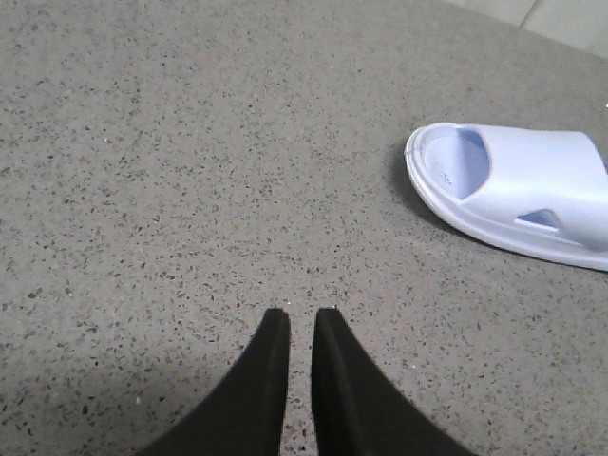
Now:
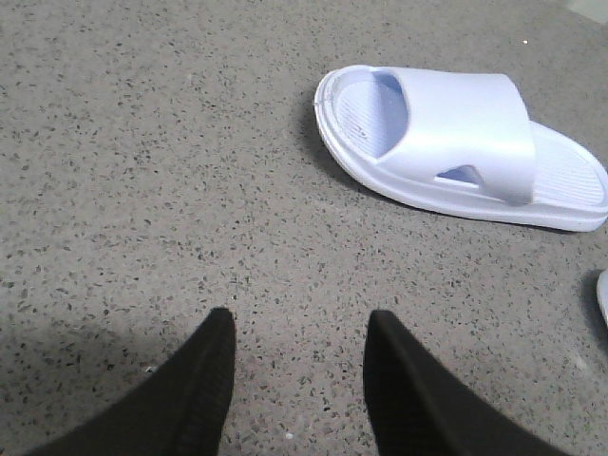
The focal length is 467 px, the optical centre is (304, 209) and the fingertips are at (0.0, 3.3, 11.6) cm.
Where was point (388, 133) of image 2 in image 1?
[470, 180]
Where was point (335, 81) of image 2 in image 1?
[423, 135]
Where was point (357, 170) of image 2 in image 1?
[443, 210]
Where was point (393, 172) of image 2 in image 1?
[476, 212]
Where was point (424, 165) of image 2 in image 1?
[505, 207]
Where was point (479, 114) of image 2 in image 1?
[557, 165]
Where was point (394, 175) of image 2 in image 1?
[477, 215]
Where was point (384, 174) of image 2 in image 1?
[467, 214]
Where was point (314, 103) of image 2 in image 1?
[405, 152]
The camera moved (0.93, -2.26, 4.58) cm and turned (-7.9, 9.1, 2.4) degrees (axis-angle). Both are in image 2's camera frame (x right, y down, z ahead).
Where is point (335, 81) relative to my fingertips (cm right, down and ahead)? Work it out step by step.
Same point in image 1: (423, 135)
Lens distortion: small
Corrected for the turn = (423, 135) rotated by (7.9, -9.1, -2.4) degrees = (344, 66)
Parallax in y = 66 - 81 = -15 px
Pixels from centre = 66 - 209 = -143 px
Depth = (focal length * move down - pixels from centre * move ahead) / parallax = (467 * (-2.26) - (-143) * 4.58) / (-15) = (-1055.42 - (-654.94)) / (-15) = -400.48 / (-15) = 26.7 cm
Right of the camera = (x - centre x) * depth / focal length = (335 - 304) * 26.7 / 467 = 1.8 cm
Down from the camera = (y - centre y) * depth / focal length = (81 - 209) * 26.7 / 467 = -7.3 cm
From the fingertips = (right, down, depth) - fingertips = (1.8, -7.3, 26.7) - (0.0, 3.3, 11.6) = (1.8, -10.6, 15.1) cm
Is that point where the fingertips would close? no
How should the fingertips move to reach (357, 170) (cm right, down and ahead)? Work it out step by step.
Same point in image 1: (443, 210)
Lens distortion: small
Corrected for the turn = (443, 210) rotated by (7.9, -9.1, -2.4) degrees = (365, 142)
Parallax in y = 142 - 170 = -28 px
Pixels from centre = 142 - 209 = -67 px
Depth = (focal length * move down - pixels from centre * move ahead) / parallax = (467 * (-2.26) - (-67) * 4.58) / (-28) = (-1055.42 - (-306.86)) / (-28) = -748.56 / (-28) = 26.7 cm
Right of the camera = (x - centre x) * depth / focal length = (357 - 304) * 26.7 / 467 = 3.0 cm
Down from the camera = (y - centre y) * depth / focal length = (170 - 209) * 26.7 / 467 = -2.2 cm
From the fingertips = (right, down, depth) - fingertips = (3.0, -2.2, 26.7) - (0.0, 3.3, 11.6) = (3.0, -5.5, 15.1) cm
Is that point where the fingertips would close? no
